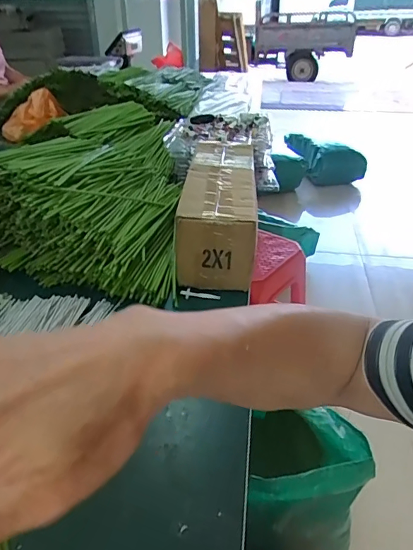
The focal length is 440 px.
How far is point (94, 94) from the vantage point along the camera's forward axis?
4.314 feet

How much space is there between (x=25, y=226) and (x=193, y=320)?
1.867ft

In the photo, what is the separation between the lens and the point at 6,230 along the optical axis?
0.75 m

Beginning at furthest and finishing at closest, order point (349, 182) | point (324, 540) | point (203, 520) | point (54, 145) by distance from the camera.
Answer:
point (349, 182) > point (54, 145) > point (324, 540) > point (203, 520)

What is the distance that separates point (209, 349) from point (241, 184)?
1.869 feet

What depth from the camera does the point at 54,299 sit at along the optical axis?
672 millimetres

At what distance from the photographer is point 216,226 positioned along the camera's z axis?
65.7cm

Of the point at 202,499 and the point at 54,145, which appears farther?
the point at 54,145

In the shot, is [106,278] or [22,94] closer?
[106,278]

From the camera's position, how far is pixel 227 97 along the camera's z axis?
1.43 meters

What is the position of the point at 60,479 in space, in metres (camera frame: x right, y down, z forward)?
(-0.057, 0.079, 0.170)

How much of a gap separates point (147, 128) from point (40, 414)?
3.458ft

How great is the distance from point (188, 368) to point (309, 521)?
0.61 metres

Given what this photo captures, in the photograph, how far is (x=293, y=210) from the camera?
2.70m

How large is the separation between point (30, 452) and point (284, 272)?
3.856 ft

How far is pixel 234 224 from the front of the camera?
651 millimetres

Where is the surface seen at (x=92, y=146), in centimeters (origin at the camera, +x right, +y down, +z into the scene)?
(-23.2, -26.0, 89.3)

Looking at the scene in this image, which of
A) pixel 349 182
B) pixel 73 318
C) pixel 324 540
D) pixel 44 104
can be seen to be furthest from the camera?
pixel 349 182

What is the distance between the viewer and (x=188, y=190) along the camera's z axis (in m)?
0.73

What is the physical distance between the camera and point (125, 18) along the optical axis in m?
1.83

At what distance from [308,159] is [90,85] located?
4.608 ft

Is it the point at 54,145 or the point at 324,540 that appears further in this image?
the point at 54,145

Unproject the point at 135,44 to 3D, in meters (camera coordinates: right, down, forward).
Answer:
(-0.284, -0.928, 1.775)
